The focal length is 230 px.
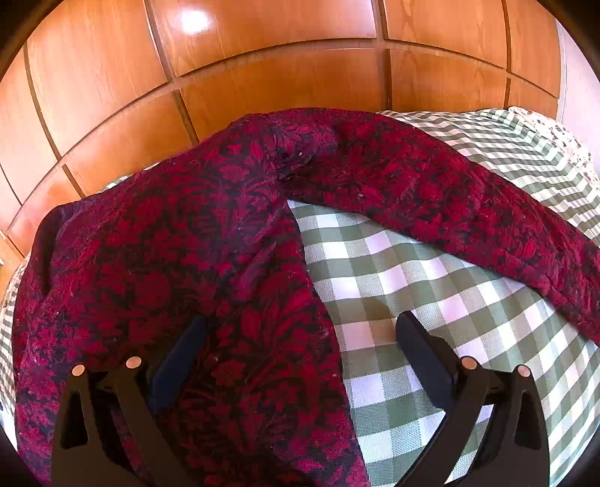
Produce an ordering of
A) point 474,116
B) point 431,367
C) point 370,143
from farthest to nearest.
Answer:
point 474,116 > point 370,143 > point 431,367

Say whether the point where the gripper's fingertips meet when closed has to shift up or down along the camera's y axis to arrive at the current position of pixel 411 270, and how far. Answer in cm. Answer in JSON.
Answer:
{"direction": "up", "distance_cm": 2.5}

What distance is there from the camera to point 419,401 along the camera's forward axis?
84mm

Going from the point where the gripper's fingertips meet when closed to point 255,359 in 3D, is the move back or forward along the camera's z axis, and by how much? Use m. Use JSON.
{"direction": "back", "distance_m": 0.029}

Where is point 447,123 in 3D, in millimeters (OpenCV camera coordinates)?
(258, -224, 293)

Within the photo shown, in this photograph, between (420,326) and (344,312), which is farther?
(344,312)

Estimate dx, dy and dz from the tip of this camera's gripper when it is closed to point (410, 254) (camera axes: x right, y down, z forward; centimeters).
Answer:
(7.5, -3.5, 1.5)

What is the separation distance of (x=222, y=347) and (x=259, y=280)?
0.142 ft

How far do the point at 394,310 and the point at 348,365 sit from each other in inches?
1.62

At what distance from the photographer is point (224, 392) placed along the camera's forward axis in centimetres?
9.0

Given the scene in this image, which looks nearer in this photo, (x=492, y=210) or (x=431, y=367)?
(x=431, y=367)

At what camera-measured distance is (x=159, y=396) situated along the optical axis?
0.06 m

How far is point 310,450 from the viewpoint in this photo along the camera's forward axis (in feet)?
0.21

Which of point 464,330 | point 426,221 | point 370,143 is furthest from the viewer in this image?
point 370,143

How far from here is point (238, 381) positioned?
0.306 feet

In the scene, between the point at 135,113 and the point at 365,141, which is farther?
the point at 135,113

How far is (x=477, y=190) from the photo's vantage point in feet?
0.44

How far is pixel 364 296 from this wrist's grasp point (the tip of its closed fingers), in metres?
0.04

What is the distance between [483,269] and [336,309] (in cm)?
10.7

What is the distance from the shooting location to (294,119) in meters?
0.21

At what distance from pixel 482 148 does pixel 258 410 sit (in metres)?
0.41

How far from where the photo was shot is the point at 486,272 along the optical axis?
11.9 cm

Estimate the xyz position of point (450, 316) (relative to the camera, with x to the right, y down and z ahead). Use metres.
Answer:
(0.088, 0.037, 0.110)

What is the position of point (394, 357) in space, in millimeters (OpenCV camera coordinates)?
(50, 54, 104)

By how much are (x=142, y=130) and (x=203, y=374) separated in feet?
1.75

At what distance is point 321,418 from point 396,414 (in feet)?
0.14

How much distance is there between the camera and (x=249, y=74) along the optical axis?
337mm
